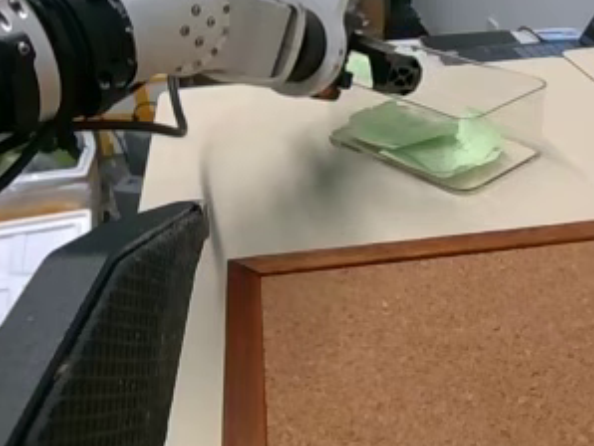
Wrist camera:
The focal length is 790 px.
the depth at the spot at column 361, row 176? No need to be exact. 55 centimetres.
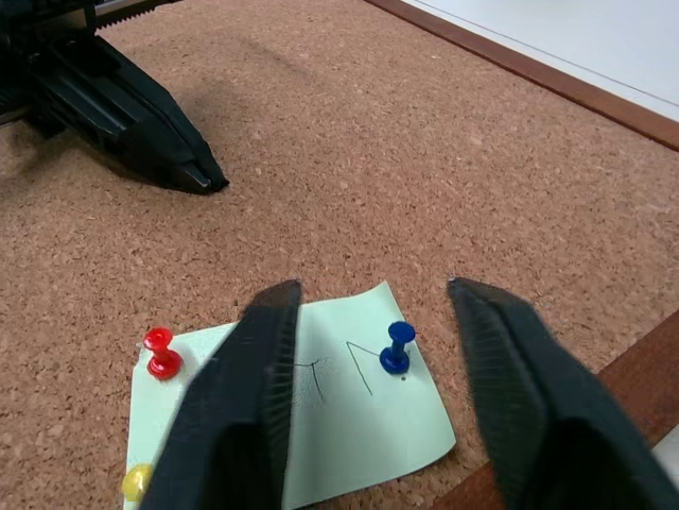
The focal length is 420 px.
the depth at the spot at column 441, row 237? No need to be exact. 14 centimetres.
